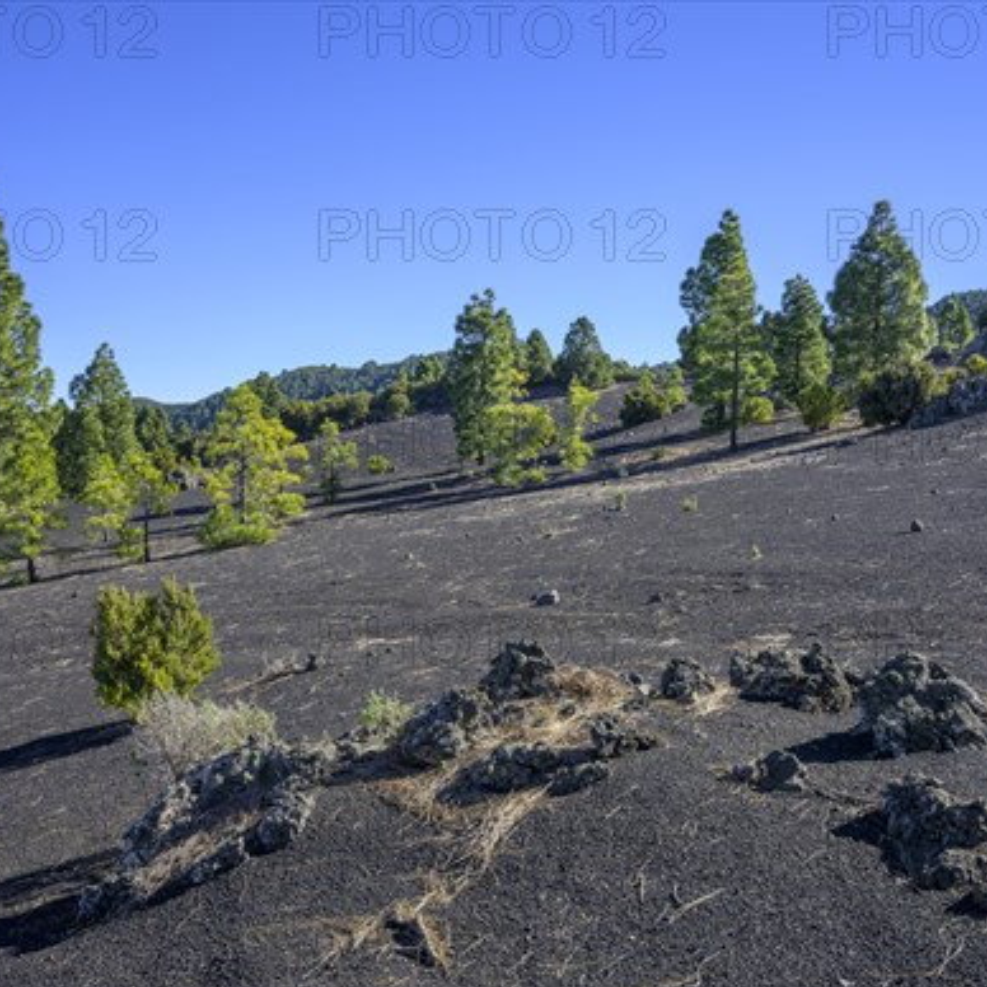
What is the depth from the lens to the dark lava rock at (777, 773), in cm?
602.0
